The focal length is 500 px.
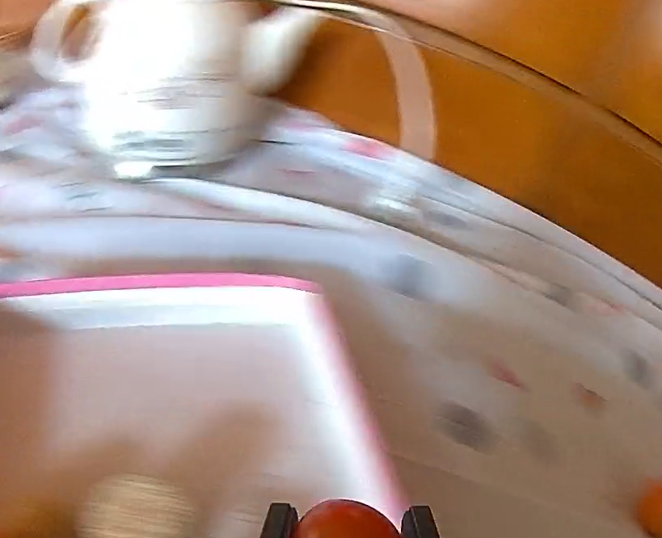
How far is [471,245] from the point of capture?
1.411ft

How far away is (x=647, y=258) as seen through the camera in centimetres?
46.7

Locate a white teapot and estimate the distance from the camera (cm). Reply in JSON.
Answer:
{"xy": [169, 67], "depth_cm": 34.1}

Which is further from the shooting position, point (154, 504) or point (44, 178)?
point (44, 178)

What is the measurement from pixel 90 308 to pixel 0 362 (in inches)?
2.19

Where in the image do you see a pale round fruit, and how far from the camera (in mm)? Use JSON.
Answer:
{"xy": [142, 521], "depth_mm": 145}

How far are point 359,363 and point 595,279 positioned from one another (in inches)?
11.73

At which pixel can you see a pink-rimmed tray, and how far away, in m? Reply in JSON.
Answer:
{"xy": [156, 287], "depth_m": 0.247}

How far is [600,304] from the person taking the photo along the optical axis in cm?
37.2

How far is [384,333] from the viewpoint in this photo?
299 millimetres

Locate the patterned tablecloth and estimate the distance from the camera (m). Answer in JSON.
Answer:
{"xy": [552, 405], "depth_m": 0.298}

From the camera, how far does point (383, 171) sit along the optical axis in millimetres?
472

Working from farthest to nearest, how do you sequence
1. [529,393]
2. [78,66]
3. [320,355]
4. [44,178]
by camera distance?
[78,66]
[44,178]
[529,393]
[320,355]

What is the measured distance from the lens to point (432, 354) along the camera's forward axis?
0.298 meters

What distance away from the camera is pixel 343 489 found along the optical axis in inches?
8.06

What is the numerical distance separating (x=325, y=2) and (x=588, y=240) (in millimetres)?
357

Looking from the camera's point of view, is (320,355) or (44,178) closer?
(320,355)

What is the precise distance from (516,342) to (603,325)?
0.320 ft

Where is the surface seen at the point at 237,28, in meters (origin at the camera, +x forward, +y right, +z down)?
(0.360, -0.073, -0.196)

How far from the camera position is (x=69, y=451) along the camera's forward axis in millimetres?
183

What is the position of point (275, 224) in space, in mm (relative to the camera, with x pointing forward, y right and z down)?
(331, -37, -31)
